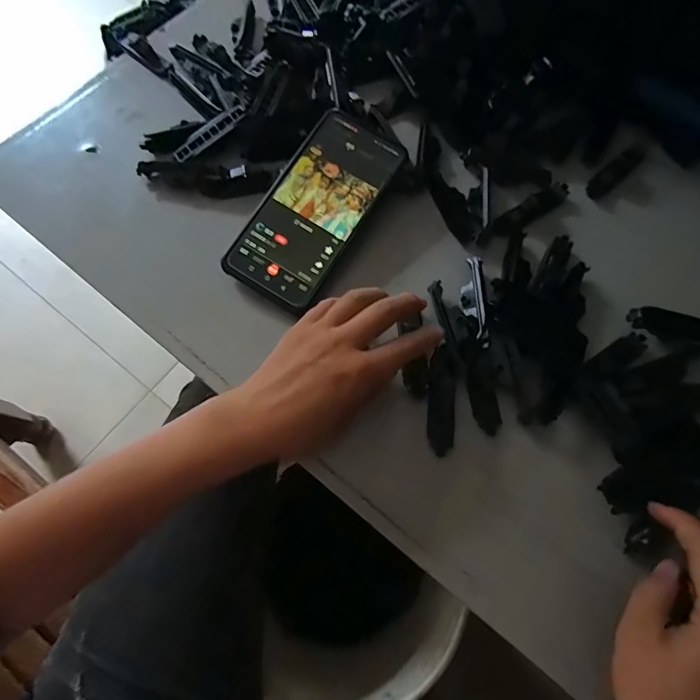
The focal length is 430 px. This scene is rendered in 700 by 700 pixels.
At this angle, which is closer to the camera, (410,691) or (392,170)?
(392,170)

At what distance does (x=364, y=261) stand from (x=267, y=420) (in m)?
0.16

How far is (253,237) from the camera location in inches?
13.66

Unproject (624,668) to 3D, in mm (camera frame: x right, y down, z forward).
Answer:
(146, 170, 229)

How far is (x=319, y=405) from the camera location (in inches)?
10.58

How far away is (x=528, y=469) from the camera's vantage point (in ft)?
0.99

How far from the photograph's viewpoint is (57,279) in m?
1.02

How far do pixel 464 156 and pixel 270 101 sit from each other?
185 millimetres

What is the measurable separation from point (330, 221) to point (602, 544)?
300mm

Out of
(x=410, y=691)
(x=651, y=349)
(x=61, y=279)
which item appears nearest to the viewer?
(x=651, y=349)

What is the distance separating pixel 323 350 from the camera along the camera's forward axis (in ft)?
0.90

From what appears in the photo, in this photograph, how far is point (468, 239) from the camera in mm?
366

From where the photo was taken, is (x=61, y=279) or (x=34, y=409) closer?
(x=34, y=409)

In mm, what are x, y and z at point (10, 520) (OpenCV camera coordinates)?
(-193, 97, 245)

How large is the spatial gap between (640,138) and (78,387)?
105.9cm

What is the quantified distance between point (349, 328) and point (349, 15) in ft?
1.10

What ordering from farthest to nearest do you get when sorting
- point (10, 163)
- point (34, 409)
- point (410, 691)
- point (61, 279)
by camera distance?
point (61, 279) → point (34, 409) → point (410, 691) → point (10, 163)

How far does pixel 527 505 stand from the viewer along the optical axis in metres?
0.29

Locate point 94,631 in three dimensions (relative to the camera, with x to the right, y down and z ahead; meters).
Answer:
(-0.218, 0.241, 0.369)

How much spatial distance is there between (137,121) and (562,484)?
0.49m

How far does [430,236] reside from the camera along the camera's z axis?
37.3 centimetres

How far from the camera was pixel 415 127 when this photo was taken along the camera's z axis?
406mm

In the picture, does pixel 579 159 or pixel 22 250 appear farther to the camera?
pixel 22 250
